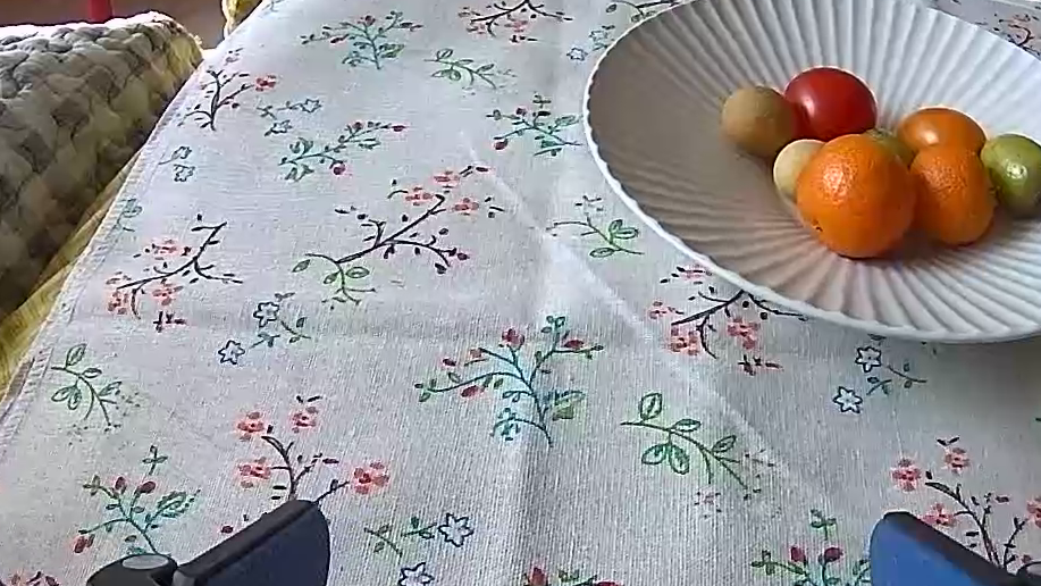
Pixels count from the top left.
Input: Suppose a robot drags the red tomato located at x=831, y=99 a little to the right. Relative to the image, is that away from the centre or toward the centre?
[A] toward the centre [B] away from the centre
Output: [B]
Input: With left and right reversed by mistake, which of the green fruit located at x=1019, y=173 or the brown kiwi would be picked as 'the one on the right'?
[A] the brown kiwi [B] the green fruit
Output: [A]
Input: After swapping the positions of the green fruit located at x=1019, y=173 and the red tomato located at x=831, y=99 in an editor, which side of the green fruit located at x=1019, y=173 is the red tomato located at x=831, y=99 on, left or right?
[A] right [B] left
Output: [A]
